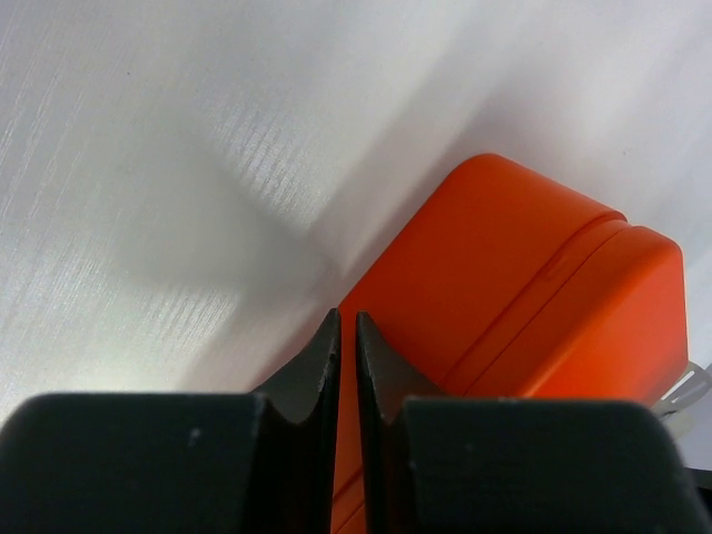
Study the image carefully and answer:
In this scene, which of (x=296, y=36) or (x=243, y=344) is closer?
(x=296, y=36)

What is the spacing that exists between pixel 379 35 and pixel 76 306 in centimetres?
11.0

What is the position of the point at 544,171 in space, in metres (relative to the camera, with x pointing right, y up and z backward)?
(0.081, 0.042, -0.187)

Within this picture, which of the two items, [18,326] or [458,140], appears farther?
[458,140]

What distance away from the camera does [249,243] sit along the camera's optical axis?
132mm

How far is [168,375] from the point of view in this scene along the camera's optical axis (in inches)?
5.58

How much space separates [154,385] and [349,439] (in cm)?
6.6

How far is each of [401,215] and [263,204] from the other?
0.053 m

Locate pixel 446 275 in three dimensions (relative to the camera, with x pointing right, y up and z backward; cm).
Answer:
(2.9, -0.2, -14.2)

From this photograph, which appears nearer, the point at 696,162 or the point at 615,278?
the point at 615,278

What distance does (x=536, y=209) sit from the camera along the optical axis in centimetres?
13.3

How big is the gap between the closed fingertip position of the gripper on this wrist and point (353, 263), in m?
0.022

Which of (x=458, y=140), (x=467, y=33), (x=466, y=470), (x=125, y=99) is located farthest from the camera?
(x=458, y=140)

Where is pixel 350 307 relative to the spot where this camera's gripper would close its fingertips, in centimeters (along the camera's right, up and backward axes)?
(0.1, 0.4, -1.0)

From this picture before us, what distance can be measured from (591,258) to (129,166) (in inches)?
4.81

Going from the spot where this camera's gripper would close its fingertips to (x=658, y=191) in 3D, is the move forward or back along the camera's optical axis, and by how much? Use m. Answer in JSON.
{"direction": "forward", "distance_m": 0.102}

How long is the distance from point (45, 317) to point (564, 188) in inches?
6.11

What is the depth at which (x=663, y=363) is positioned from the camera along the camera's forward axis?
6.76 inches

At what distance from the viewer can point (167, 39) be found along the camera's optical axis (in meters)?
0.095

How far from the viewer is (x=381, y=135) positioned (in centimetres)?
13.5

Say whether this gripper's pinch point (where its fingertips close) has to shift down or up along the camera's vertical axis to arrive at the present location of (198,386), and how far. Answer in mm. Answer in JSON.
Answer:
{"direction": "down", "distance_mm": 22}

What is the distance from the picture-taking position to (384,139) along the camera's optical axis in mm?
137

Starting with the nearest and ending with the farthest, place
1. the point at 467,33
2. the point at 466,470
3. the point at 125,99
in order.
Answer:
the point at 466,470
the point at 125,99
the point at 467,33

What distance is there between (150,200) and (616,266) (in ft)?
0.405

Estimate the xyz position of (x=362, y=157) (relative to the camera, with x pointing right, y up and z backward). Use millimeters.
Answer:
(2, 35, -136)

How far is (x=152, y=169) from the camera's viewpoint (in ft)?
0.352

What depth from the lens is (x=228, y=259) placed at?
13.1 cm
